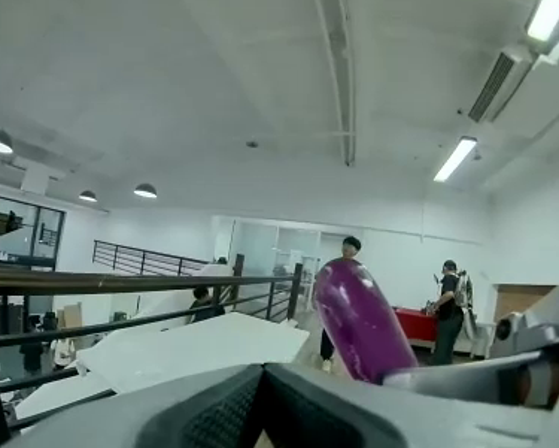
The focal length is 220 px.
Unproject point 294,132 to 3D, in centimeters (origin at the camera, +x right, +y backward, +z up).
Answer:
(29.2, -422.9, 175.3)

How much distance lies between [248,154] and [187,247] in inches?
119.75

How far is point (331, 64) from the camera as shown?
2.34 metres

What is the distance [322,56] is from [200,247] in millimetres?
5158

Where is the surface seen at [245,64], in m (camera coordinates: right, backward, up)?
(-0.420, -2.728, 2.130)

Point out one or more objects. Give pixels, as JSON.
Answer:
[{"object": "eggplant", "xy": [361, 321]}]

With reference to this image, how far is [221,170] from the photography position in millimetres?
5686

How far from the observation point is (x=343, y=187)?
4864 mm

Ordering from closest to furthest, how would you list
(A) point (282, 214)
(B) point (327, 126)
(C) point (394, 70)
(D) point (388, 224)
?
1. (C) point (394, 70)
2. (B) point (327, 126)
3. (D) point (388, 224)
4. (A) point (282, 214)

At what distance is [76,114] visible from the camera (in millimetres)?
3435

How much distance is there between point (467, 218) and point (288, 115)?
160.55 inches

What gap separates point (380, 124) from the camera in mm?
3452

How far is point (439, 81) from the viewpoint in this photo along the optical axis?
2.28 metres

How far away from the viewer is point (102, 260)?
651.6 centimetres

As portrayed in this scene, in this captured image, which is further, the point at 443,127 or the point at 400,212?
the point at 400,212

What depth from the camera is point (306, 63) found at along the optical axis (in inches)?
103.34

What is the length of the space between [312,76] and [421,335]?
15.045 feet
